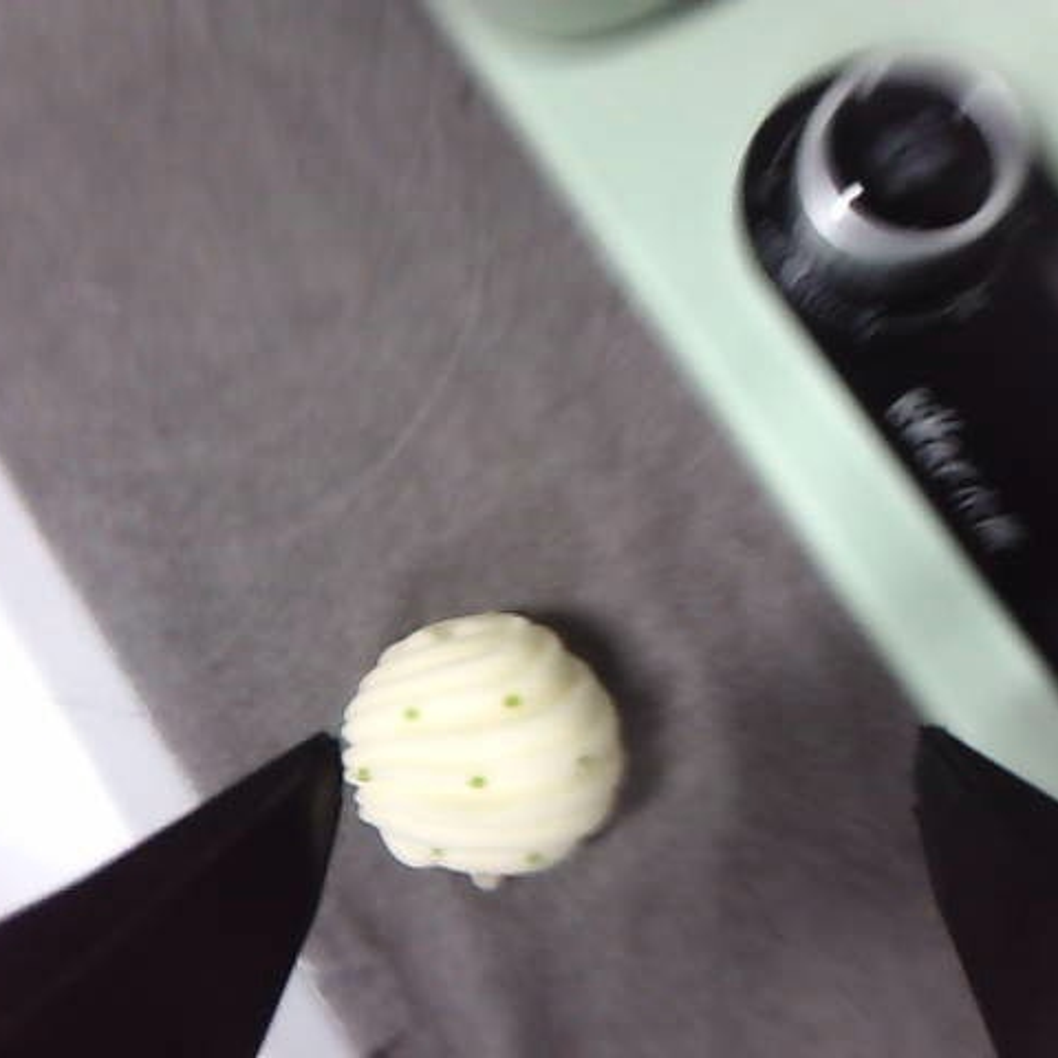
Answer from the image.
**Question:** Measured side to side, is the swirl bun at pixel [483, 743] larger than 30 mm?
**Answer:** yes

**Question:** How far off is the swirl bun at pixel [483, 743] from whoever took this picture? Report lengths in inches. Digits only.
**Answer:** 7.5

